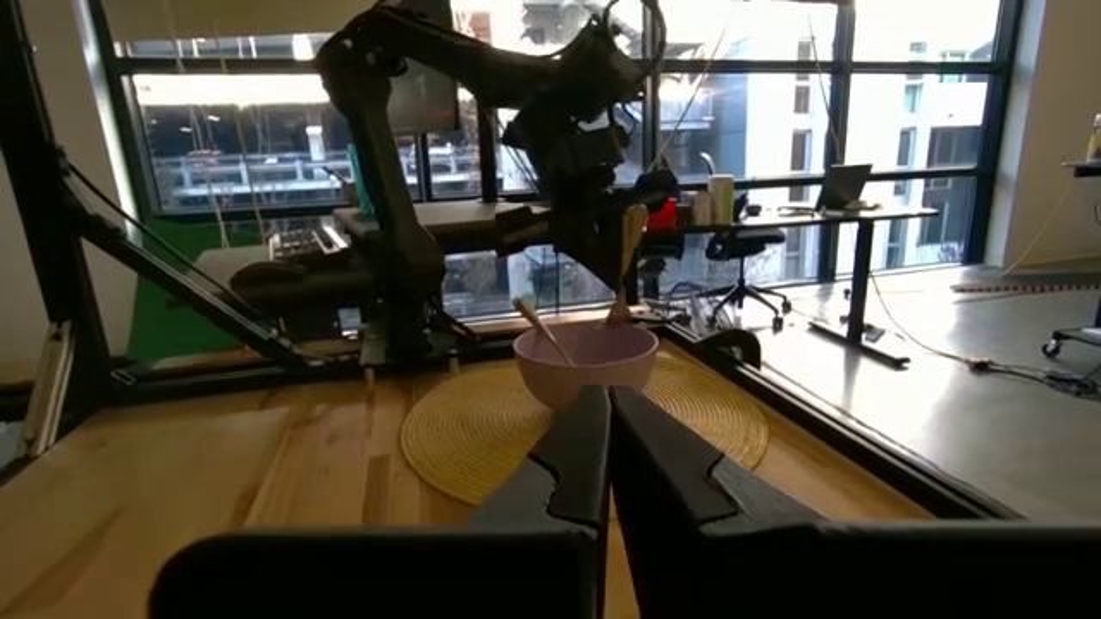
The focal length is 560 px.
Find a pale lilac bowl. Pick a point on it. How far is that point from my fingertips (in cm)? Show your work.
Where the fingertips would meet: at (615, 407), depth ≈ 10.9 cm
Pale lilac bowl: at (553, 379), depth ≈ 52.5 cm
Forward = object depth - fingertip depth = 52.5 - 10.9 = 41.6 cm
Right of the fingertips ≈ -1.8 cm
Down from the fingertips ≈ 4.4 cm
Distance = √(forward² + right² + down²) = √(41.6² + (-1.8)² + 4.4²) = 41.9 cm
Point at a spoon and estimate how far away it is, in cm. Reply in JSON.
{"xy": [537, 324], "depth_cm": 62.7}
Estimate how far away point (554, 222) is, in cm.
51.2
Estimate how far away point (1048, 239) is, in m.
4.396
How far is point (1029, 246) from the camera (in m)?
4.386
